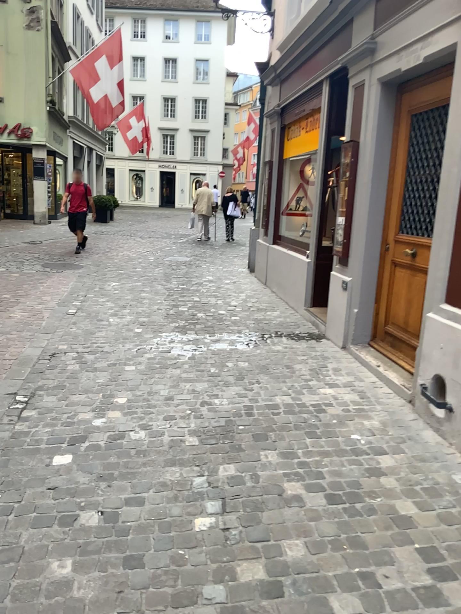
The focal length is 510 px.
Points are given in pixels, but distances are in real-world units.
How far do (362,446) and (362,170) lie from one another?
2.44m

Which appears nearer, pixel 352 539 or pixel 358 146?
pixel 352 539

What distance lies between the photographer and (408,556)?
2.03 m

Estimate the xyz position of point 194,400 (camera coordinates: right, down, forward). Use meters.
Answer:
(-0.24, 0.69, 3.49)

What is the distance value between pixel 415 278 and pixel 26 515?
3110 millimetres

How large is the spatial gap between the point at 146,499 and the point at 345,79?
13.4 feet

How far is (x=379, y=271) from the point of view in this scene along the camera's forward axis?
14.5ft

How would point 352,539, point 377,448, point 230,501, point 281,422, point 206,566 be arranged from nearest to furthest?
point 206,566, point 352,539, point 230,501, point 377,448, point 281,422

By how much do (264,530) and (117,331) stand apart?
10.2ft

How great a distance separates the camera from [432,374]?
325cm

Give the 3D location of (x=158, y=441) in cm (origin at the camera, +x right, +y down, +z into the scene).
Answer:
(-41, 81, 292)

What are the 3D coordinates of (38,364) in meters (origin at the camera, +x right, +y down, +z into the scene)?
(-1.52, 0.51, 4.07)

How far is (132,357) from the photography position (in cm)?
427

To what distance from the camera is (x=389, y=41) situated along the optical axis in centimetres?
386

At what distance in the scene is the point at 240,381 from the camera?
3844 mm

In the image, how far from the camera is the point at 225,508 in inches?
91.4

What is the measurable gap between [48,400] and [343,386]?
2.09 m

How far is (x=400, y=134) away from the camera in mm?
4133

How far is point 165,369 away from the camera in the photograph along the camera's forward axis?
4035 mm

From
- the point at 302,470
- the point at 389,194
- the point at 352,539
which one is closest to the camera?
the point at 352,539

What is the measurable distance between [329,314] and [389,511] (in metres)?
2.65

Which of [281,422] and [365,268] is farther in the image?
[365,268]
